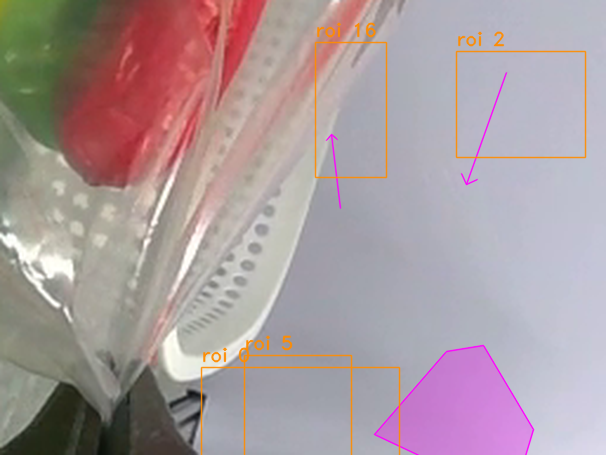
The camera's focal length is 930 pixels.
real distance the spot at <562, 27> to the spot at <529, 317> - 24 centimeters
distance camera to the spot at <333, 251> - 82 centimeters
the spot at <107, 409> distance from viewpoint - 12 centimeters
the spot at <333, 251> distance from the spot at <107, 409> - 71 centimeters
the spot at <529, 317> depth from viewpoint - 79 centimeters
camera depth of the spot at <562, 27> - 79 centimeters
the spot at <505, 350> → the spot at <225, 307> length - 37 centimeters
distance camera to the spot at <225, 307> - 50 centimeters
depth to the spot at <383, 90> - 82 centimeters
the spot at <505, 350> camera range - 80 centimeters
